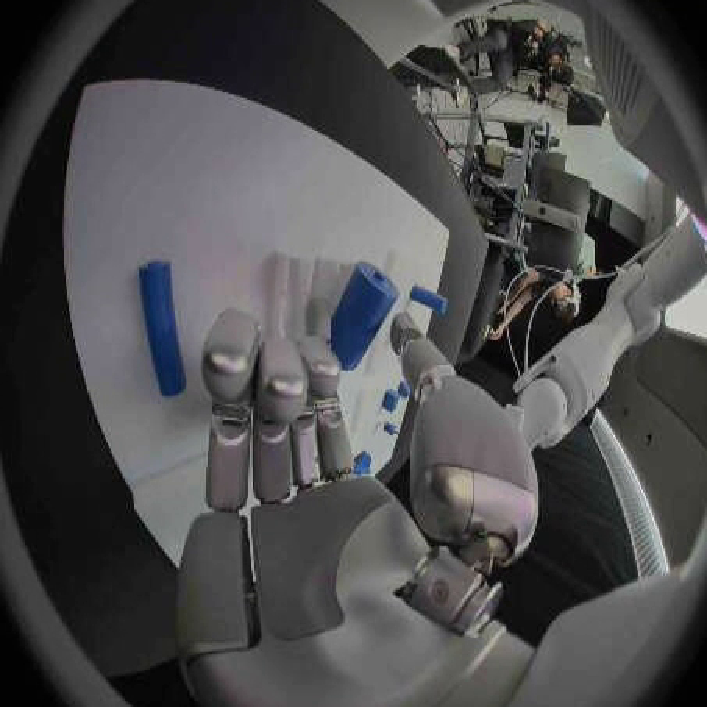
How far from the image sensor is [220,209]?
0.265ft

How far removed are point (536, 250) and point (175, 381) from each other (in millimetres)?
1436

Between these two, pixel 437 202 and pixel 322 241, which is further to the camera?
pixel 437 202

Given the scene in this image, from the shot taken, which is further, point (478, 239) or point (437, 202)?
point (478, 239)

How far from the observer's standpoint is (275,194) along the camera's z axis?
0.10 metres

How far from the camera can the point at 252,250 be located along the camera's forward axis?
101 millimetres

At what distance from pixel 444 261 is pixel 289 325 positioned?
27.1 centimetres

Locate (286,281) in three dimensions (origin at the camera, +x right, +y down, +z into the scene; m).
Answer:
(-0.041, -0.035, 0.121)

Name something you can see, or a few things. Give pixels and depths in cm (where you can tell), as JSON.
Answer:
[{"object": "slim blue peg", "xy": [161, 325]}, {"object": "blue cylinder", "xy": [362, 309], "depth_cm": 13.4}]

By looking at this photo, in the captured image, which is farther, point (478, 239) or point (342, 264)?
point (478, 239)

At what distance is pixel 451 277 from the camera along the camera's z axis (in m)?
0.35

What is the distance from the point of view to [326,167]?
0.11m

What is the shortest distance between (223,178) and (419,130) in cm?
19.1

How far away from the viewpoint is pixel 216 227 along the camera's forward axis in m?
0.08

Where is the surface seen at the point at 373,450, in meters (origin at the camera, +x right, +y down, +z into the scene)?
(0.034, 0.129, 0.332)

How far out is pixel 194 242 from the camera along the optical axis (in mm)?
77

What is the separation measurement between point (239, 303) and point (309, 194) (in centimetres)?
6.7

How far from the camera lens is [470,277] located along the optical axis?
469 mm
